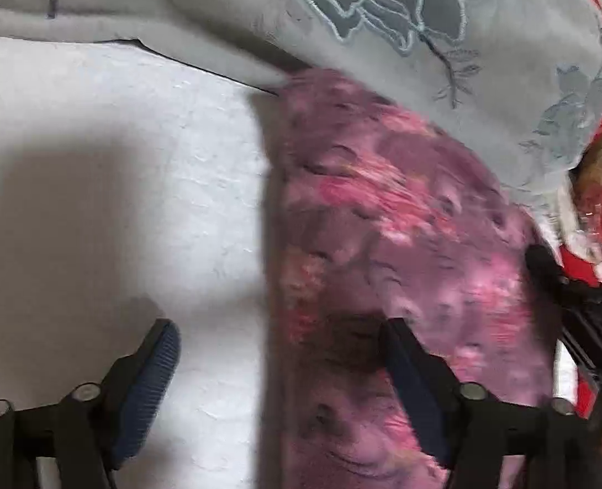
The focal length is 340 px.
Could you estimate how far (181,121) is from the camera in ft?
0.58

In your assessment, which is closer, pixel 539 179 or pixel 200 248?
pixel 200 248

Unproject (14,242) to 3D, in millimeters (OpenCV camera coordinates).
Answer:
(-124, 0, 108)

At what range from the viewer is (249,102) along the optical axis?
0.21m

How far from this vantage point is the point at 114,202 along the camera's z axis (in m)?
0.14

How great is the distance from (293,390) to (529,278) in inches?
6.93

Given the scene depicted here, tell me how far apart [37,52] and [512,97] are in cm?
35.3

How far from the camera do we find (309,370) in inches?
4.91

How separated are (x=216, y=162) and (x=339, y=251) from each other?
87mm

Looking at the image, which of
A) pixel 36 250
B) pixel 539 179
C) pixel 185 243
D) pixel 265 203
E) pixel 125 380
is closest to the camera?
pixel 125 380

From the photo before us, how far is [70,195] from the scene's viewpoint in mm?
129

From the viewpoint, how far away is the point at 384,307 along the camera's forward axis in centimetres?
13.3

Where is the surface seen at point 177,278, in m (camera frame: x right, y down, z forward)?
(-0.054, 0.015, 0.142)

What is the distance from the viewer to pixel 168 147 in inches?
6.50

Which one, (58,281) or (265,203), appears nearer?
(58,281)

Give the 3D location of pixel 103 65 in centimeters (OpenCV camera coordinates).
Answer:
(-12.2, -11.1, 16.3)

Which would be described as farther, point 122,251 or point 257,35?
point 257,35

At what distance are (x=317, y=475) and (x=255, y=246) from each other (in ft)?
0.36

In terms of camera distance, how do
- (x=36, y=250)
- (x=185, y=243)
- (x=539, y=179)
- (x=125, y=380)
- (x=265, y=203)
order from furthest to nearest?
(x=539, y=179) > (x=265, y=203) > (x=185, y=243) > (x=36, y=250) > (x=125, y=380)

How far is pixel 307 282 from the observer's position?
0.14m

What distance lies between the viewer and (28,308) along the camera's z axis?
10.3 cm

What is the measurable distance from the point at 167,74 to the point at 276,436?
21.5 centimetres

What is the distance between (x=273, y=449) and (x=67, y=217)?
139 mm
